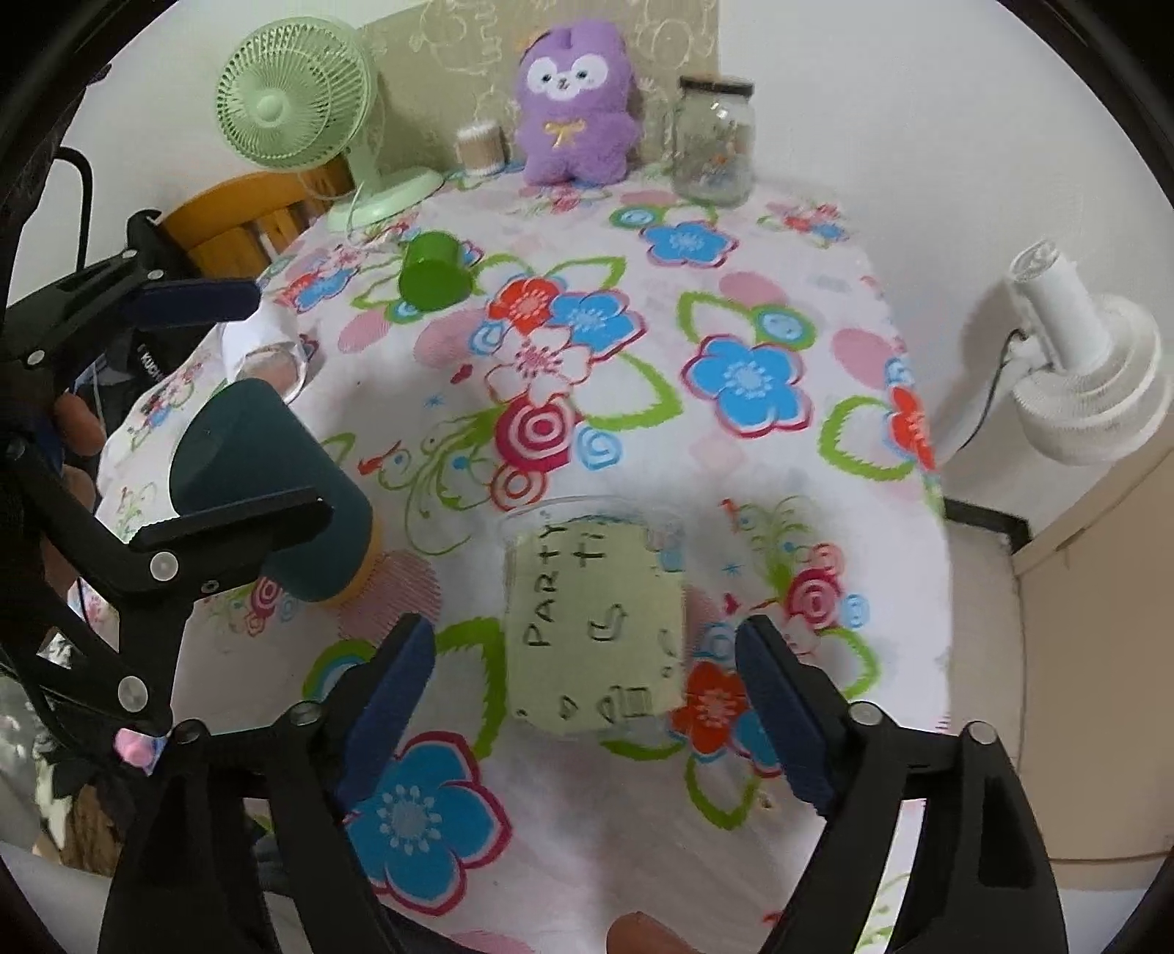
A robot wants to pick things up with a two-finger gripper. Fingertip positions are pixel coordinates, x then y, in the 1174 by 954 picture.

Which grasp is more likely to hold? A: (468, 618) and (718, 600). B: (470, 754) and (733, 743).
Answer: A

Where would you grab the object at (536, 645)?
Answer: [[484, 646], [703, 636]]

